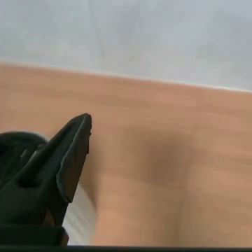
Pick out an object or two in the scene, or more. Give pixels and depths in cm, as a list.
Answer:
- holder (81, 213): 39.5 cm

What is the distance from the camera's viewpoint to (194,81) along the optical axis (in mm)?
696

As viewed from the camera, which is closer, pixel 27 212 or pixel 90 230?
pixel 27 212

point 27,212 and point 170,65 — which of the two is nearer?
point 27,212

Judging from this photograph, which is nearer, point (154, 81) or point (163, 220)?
point (163, 220)

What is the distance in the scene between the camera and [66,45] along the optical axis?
0.753 metres

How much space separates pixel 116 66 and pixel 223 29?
344mm

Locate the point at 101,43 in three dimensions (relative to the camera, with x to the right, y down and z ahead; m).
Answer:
(-0.070, -0.249, 0.710)

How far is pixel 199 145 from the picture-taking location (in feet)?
1.843

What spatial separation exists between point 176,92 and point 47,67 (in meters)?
0.461

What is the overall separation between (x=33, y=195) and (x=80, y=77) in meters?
0.783

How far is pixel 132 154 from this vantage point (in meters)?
0.569

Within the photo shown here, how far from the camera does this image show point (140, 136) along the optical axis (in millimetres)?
608

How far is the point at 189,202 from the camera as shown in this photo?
463mm

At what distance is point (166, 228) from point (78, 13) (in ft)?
1.963

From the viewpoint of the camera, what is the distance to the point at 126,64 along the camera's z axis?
2.406ft

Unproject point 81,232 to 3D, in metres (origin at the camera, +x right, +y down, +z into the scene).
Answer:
(-0.073, 0.177, 0.396)

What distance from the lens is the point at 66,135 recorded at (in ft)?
0.340
